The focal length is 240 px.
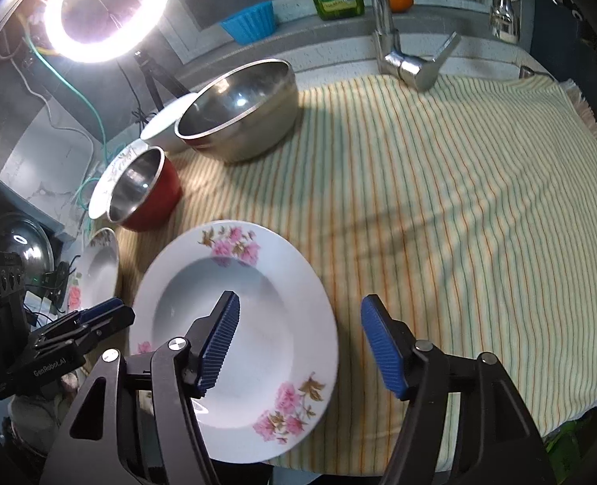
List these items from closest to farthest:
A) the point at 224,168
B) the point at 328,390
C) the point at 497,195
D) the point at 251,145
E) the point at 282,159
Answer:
the point at 328,390 → the point at 497,195 → the point at 251,145 → the point at 282,159 → the point at 224,168

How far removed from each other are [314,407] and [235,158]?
0.229 m

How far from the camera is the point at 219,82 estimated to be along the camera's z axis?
0.823 feet

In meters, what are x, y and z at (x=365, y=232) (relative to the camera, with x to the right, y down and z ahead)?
(0.053, -0.008, 0.186)

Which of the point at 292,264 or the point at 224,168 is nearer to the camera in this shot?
the point at 292,264

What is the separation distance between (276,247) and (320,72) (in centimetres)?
37.2

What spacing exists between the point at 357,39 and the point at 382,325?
465mm

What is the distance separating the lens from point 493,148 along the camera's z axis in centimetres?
17.0

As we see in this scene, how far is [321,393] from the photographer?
0.126m

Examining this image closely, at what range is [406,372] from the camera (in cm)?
6.5

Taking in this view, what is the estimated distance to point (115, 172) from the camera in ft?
1.268

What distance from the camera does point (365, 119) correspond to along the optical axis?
0.762ft

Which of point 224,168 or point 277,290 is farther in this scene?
point 224,168

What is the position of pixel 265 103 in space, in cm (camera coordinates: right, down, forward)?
(-2.9, -11.9, 18.1)

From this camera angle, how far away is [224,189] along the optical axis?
0.825 feet

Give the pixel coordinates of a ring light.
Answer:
[104, 18]

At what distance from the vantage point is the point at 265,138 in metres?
0.216

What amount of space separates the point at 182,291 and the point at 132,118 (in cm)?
57.4
